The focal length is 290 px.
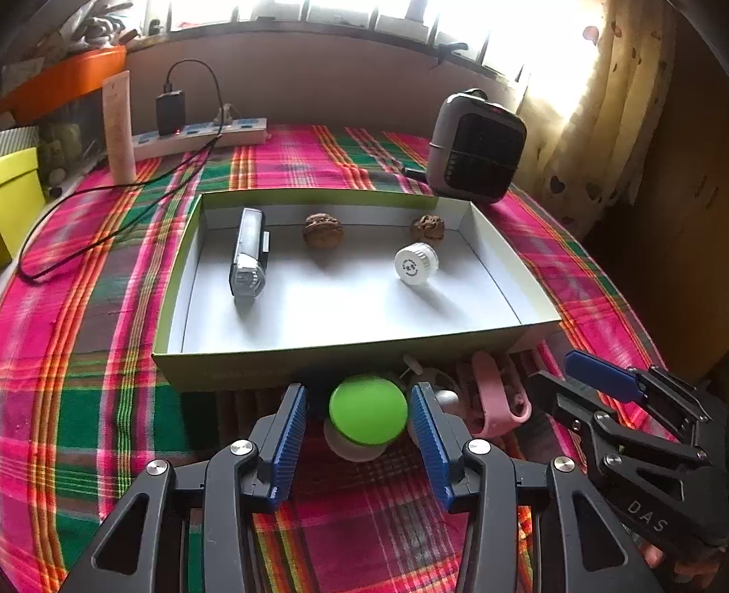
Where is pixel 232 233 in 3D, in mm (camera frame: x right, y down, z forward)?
(-106, -52, 216)

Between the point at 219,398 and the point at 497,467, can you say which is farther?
the point at 219,398

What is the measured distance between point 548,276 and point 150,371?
14.12 inches

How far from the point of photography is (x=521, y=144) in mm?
292

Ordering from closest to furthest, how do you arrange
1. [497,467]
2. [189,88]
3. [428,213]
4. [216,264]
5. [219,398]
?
[497,467] → [219,398] → [216,264] → [428,213] → [189,88]

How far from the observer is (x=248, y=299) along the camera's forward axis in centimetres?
17.4

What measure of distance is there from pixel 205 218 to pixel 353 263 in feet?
0.409

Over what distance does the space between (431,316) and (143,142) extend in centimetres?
45.5

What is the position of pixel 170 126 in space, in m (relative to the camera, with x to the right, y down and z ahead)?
(-0.285, -0.261, 0.315)

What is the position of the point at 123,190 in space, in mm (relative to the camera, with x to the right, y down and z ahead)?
(-283, -132, 245)

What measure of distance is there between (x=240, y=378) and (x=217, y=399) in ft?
0.079

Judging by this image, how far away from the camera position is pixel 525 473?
0.211 feet

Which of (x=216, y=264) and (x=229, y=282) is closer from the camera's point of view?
(x=229, y=282)

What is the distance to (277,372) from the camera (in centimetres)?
12.6

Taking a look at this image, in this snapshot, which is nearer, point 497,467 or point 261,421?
point 497,467

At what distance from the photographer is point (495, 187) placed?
0.333 meters

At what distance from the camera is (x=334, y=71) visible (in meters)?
0.466

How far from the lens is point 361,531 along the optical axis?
10.1 cm

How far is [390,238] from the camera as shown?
24.9 cm

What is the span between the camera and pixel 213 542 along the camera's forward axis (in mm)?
39

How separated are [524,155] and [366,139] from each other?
48.5 cm

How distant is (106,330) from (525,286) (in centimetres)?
30.5

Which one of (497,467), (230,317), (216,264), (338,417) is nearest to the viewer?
(497,467)
